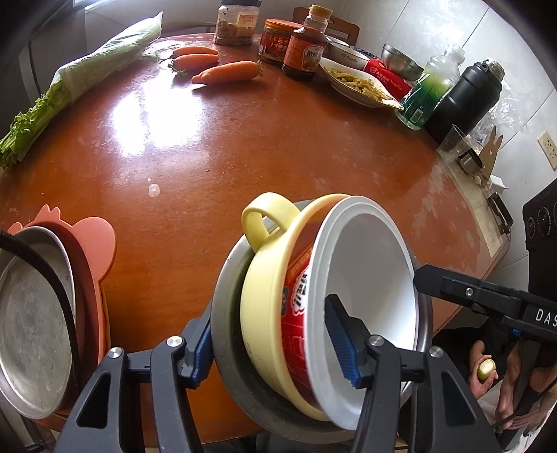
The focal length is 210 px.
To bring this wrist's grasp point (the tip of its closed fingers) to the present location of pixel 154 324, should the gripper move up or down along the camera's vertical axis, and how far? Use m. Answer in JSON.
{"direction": "down", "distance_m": 0.019}

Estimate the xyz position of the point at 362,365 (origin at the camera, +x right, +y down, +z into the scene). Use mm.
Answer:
(32, 46, 66)

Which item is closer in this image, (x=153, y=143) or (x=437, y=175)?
(x=153, y=143)

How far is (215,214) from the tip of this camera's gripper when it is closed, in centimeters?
7.8

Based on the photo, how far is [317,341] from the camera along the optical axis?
0.06 meters

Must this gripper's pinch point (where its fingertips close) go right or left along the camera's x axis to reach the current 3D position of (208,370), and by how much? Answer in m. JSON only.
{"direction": "left", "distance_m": 0.028}

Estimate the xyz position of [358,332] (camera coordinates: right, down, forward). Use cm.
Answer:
(3.6, 3.8, 8.2)

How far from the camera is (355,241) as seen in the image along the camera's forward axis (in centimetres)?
11.4

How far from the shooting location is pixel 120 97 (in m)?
0.19

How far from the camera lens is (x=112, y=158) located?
0.15 metres

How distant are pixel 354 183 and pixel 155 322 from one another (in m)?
0.22

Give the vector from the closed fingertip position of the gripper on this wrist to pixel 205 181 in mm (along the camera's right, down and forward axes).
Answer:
(-60, -87, 37)

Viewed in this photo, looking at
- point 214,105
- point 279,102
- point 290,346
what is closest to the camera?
point 290,346

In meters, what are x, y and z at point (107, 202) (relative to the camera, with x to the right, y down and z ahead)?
(-0.144, -0.035, 0.138)

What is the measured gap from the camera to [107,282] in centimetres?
11.7

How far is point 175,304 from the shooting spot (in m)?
0.13

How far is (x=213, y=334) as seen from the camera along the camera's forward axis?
0.08 meters

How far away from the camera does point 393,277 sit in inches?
4.80

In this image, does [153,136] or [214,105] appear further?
[214,105]

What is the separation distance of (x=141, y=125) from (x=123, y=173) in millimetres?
74

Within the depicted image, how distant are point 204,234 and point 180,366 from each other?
4.00 inches

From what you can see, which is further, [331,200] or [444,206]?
[444,206]

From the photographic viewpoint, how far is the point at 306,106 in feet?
0.83

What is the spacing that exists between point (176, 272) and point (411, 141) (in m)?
0.42

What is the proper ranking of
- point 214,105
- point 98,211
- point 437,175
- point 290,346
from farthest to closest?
point 437,175 → point 214,105 → point 98,211 → point 290,346

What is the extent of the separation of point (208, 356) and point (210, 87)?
312 mm
